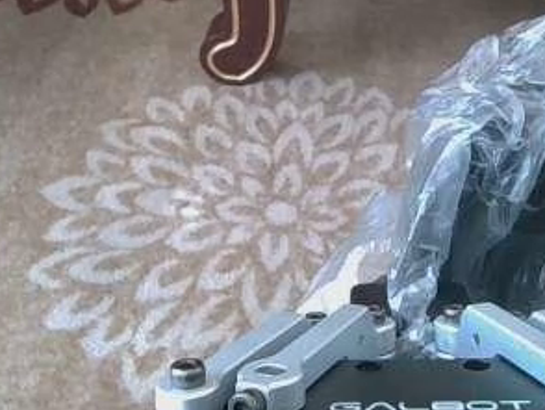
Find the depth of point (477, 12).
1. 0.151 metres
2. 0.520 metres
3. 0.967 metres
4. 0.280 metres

3.

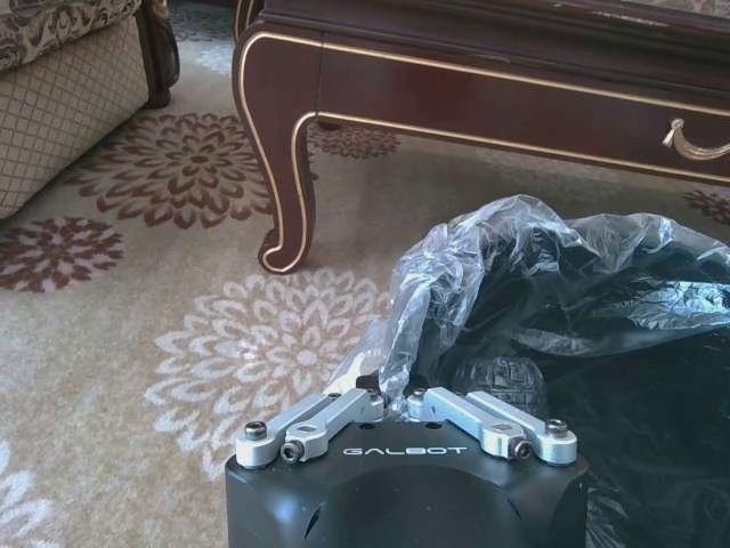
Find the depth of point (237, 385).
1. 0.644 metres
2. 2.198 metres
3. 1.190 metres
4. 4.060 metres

1.

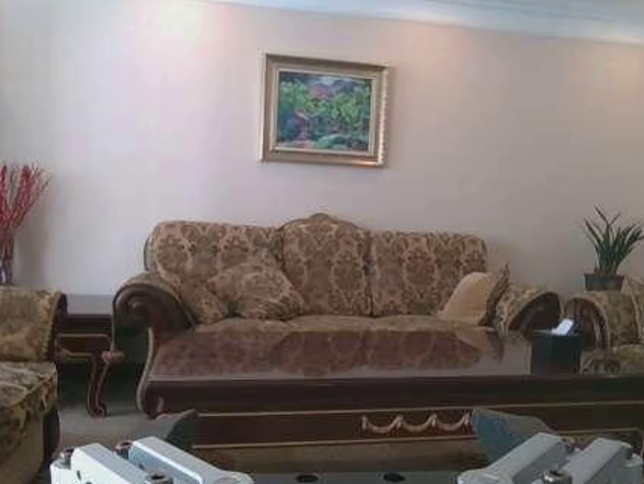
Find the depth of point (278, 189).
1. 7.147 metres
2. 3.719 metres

2.

